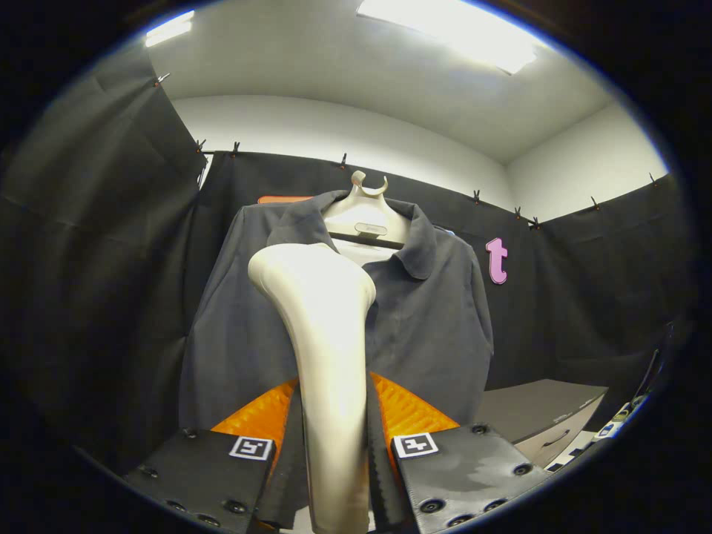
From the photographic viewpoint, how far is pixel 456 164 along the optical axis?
2.268 m

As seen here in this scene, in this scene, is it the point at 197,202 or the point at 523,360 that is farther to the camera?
the point at 523,360

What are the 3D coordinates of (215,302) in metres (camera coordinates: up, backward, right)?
(-0.051, -0.272, -0.180)

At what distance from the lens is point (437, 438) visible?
0.201ft

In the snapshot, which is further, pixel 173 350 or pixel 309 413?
pixel 173 350

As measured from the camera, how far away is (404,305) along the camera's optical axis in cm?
34.5

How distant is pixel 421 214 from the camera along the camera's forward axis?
0.397m

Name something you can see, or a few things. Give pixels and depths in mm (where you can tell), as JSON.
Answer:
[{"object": "garment steamer", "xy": [326, 348], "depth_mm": 112}, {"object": "dark shirt", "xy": [426, 326], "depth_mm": 345}, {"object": "grey cabinet", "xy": [541, 415]}]

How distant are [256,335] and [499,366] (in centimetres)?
143.8

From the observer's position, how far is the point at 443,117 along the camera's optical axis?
6.736ft

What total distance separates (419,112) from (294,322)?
2861 mm

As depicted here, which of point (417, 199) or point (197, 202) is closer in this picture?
point (197, 202)

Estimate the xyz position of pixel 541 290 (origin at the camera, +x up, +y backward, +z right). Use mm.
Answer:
(-164, -1312, 1294)

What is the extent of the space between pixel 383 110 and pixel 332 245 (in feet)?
8.761

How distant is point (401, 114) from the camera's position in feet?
7.067

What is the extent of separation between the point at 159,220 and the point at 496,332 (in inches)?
70.37

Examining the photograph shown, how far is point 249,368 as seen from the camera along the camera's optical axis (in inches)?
10.32

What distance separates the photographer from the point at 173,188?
0.809 m
